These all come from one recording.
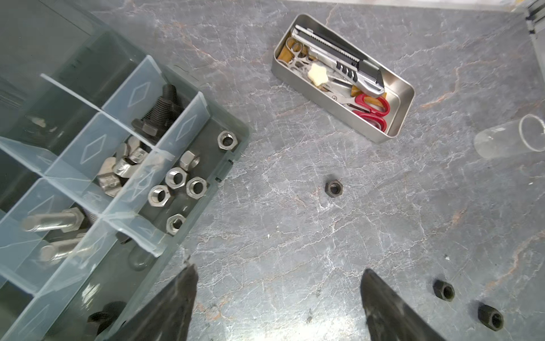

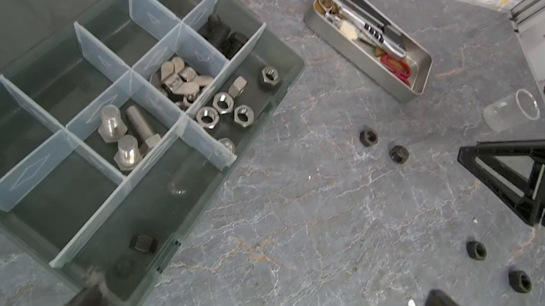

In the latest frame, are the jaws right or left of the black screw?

left

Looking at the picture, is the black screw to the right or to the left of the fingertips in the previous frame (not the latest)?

left

